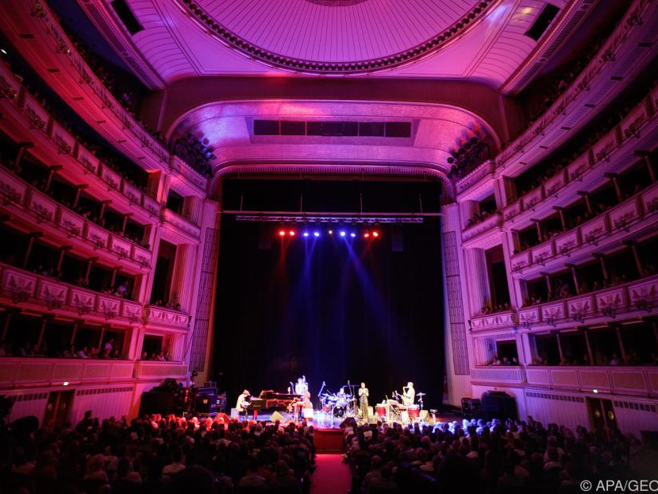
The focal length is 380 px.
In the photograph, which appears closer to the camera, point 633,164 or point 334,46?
point 633,164

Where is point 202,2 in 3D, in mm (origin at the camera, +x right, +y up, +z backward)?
(-4344, 8362, -13183)

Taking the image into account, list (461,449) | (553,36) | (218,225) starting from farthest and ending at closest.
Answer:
1. (218,225)
2. (553,36)
3. (461,449)

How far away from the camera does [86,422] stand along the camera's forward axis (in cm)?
929

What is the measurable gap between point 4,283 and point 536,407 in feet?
51.2

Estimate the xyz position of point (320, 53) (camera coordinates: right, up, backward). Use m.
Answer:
(-0.35, 7.83, -15.52)

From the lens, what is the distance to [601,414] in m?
10.7

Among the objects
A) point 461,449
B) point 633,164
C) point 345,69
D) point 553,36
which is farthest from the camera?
point 345,69

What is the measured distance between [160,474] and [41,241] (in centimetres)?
890

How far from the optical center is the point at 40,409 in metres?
10.0

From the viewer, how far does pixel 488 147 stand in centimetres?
1669

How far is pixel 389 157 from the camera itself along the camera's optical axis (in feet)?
66.7

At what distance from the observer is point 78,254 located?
39.6 ft

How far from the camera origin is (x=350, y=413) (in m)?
15.7

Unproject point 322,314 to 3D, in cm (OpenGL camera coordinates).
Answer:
(-32, -345, -1972)

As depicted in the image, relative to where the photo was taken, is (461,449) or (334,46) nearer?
(461,449)

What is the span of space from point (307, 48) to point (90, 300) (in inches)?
473

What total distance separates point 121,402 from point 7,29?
36.2ft

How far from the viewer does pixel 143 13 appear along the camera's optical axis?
1319cm

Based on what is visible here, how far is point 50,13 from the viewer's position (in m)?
9.94

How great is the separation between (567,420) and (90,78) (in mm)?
17703

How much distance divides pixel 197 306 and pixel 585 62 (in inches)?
691

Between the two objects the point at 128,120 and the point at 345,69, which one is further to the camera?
the point at 345,69
